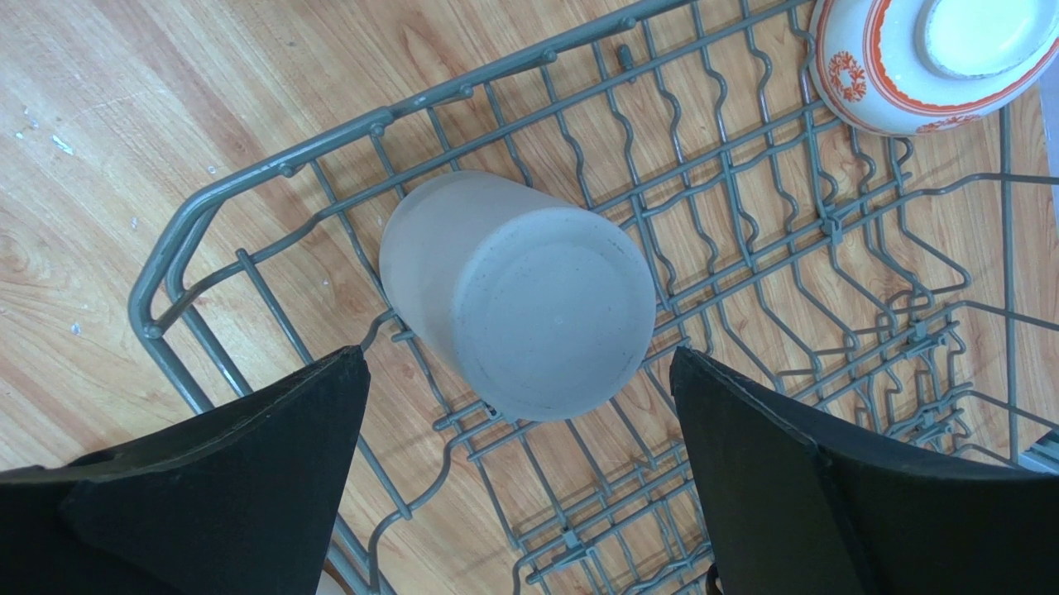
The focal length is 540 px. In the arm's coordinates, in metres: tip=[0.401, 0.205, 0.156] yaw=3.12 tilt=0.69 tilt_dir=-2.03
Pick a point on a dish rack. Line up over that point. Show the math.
Dish rack: at (891, 378)
Spot straight below the gripper: (520, 356)
Error right in the picture ≈ 0.328 m
Error up in the picture ≈ -0.109 m
Picture right, in the arm's axes = (cos(yaw), sin(yaw)) = (cos(3.12), sin(3.12)) = (-1.000, 0.022)
Picture up, in the arm's axes = (-sin(yaw), cos(yaw)) = (-0.022, -1.000)
Move = error right × picture right + error up × picture up = 0.328 × (-1.000, 0.022) + (-0.109) × (-0.022, -1.000) = (-0.326, 0.116) m
Target = tip + move = (0.401, 0.205) + (-0.326, 0.116) = (0.075, 0.321) m
Length of the move = √((-0.326)² + 0.116²) = 0.346 m
Lined up to begin with (within 0.02 m)? 0.346 ≥ 0.02, so no
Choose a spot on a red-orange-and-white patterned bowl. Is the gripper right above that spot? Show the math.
Red-orange-and-white patterned bowl: at (924, 63)
Spot straight below the gripper: (520, 356)
Error right in the picture ≈ 0.215 m
Error up in the picture ≈ 0.094 m
Picture right, in the arm's axes = (cos(yaw), sin(yaw)) = (cos(3.12), sin(3.12)) = (-1.000, 0.022)
Picture up, in the arm's axes = (-sin(yaw), cos(yaw)) = (-0.022, -1.000)
Move = error right × picture right + error up × picture up = 0.215 × (-1.000, 0.022) + 0.094 × (-0.022, -1.000) = (-0.217, -0.089) m
Target = tip + move = (0.401, 0.205) + (-0.217, -0.089) = (0.184, 0.116) m
Length of the move = √((-0.217)² + (-0.089)²) = 0.235 m
Lined up (within 0.02 m)? 0.235 ≥ 0.02, so no
